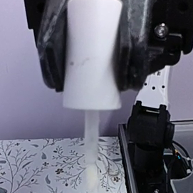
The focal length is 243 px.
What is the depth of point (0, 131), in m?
0.714
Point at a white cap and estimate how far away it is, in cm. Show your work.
Pixel: (93, 50)
Edges: (66, 51), (114, 52)
Size in pixels = √((114 − 66)² + (52 − 51)²) = 48 px
Actual size ≈ 1.2 cm
Distance from the camera = focal length × actual size / size in pixels = 243 × 1.2 / 48 = 6.1 cm
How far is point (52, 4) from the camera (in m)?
0.067
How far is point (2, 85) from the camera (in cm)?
64.8
